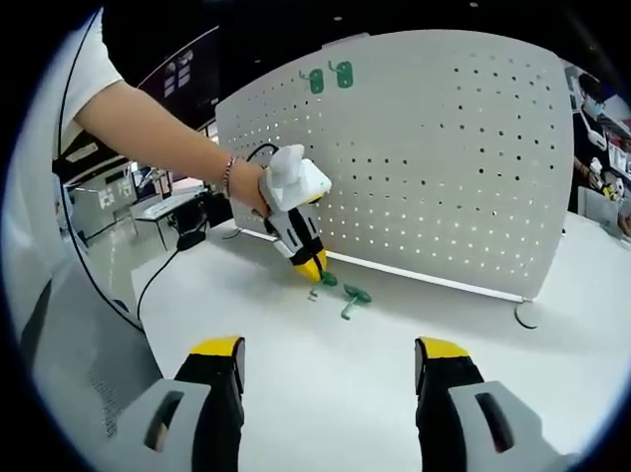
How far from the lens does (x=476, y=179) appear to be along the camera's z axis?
0.20 metres

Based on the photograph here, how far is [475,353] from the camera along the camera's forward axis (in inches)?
6.29

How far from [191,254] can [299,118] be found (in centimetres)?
42.9

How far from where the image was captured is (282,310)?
285 millimetres

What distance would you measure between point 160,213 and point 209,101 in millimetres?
416

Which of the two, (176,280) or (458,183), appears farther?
(176,280)

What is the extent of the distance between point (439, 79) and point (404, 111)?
68mm

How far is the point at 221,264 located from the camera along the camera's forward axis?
0.43 meters

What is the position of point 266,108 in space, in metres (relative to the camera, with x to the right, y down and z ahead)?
(-0.098, -0.250, 0.350)

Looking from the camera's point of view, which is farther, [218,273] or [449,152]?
[218,273]

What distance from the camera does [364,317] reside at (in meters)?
0.25

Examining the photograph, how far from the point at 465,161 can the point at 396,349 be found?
23.8cm

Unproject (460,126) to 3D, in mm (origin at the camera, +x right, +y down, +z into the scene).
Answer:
(170, -133, 184)

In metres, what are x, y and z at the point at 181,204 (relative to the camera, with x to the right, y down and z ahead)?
(-0.482, -0.115, 0.645)

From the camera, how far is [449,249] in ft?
0.84

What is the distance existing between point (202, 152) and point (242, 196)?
8.5 centimetres

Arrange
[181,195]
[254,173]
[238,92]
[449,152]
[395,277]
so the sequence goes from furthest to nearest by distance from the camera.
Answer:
[181,195], [238,92], [395,277], [254,173], [449,152]

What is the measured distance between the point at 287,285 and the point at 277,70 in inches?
15.42

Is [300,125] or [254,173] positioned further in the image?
[300,125]

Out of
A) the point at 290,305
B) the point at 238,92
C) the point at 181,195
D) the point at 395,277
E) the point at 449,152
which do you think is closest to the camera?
the point at 449,152

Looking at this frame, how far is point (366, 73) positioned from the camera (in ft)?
0.72

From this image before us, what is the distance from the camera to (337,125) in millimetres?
286

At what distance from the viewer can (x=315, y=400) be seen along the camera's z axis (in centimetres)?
15.7
